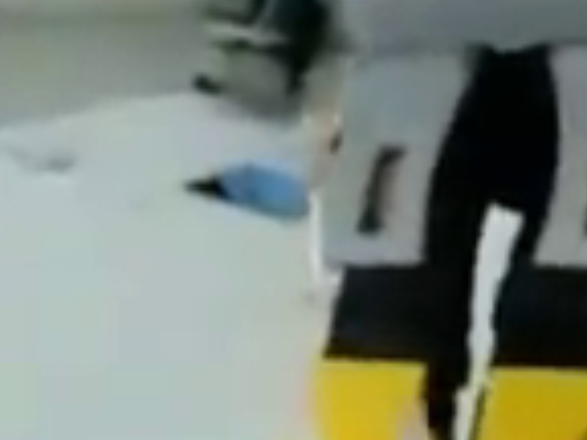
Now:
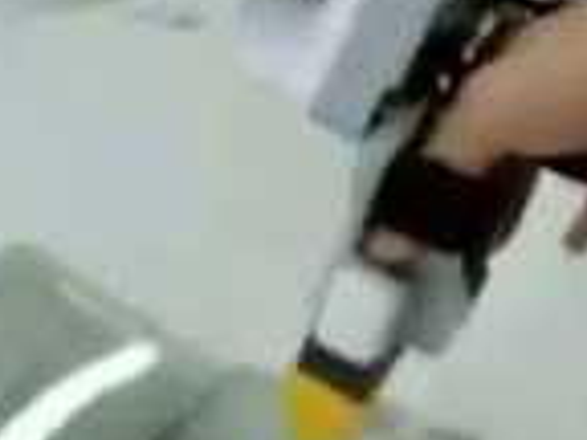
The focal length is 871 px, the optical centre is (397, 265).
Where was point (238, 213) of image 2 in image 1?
[51, 428]
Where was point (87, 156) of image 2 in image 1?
out of view
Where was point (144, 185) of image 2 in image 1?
out of view
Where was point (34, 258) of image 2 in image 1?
out of view
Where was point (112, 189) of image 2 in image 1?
out of view
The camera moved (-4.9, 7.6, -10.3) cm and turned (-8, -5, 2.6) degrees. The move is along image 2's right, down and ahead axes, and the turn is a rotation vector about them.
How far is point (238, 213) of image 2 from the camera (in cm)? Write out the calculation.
Same point in image 1: (51, 428)
Lens distortion: too large to triangulate
Depth ≈ 63.4 cm
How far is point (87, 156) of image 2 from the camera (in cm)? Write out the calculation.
Same point in image 1: out of view, so can't triangulate
Depth ≈ 68.2 cm
